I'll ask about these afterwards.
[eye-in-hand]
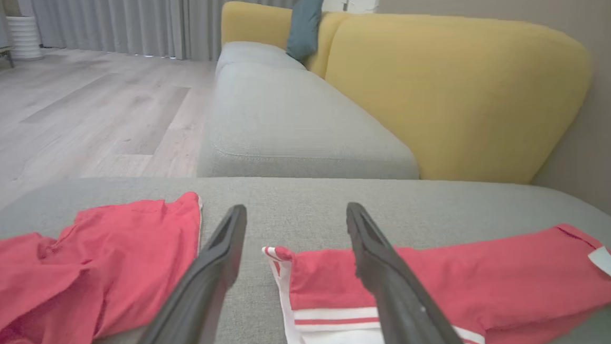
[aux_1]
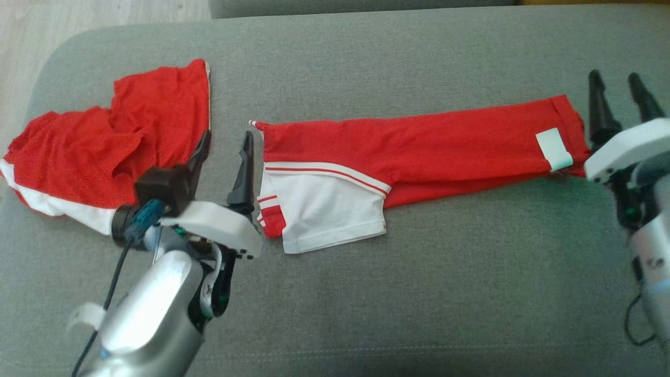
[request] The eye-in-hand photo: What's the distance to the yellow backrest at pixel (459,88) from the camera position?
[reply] 0.645 meters
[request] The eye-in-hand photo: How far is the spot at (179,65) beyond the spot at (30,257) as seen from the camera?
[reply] 2.695 meters
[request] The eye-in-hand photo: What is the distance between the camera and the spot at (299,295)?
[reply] 0.194 meters
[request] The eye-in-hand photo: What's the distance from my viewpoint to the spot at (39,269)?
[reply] 0.164 meters
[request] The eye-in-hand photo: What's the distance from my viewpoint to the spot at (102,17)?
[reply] 2.855 meters
